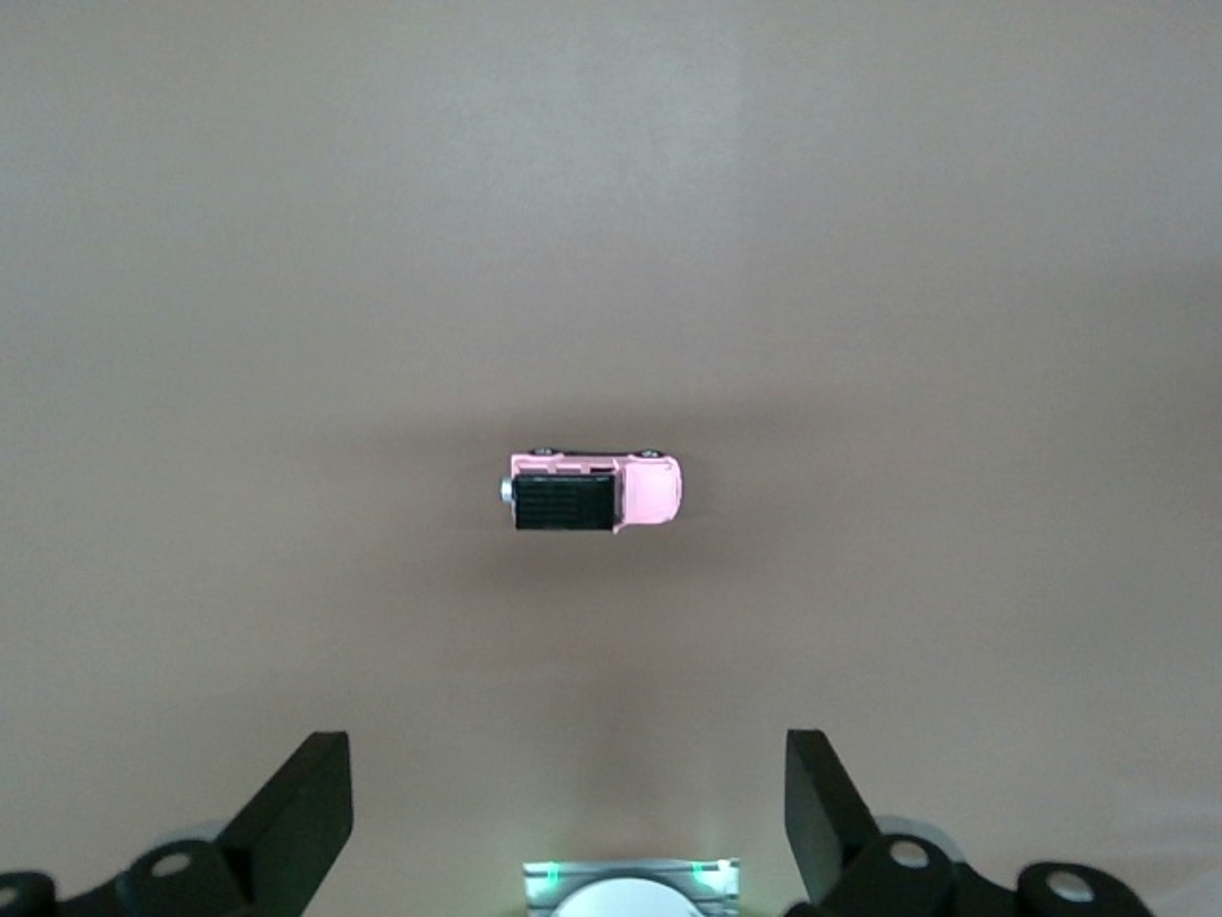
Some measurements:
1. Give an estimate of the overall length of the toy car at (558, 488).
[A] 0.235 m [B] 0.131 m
[B] 0.131 m
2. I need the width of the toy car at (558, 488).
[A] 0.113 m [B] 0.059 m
[B] 0.059 m
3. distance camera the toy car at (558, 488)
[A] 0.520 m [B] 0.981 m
[A] 0.520 m
